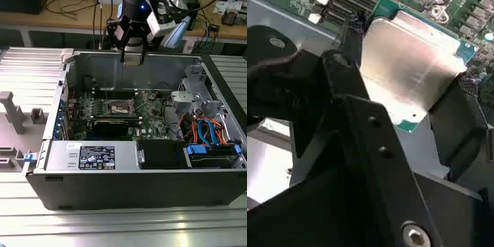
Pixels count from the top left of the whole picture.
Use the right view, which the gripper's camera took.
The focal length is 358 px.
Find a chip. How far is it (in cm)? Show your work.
Pixel: (412, 63)
Edges: (368, 29), (440, 94)
Size in pixels = sqrt((440 - 368)^2 + (94 - 29)^2) = 97 px
True size ≈ 4.2 cm
Depth = focal length * true size / size in pixels = 358 * 4.2 / 97 = 15.5 cm
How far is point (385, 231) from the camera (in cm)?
6.2
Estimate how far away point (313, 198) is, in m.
0.072
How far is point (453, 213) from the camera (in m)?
0.084
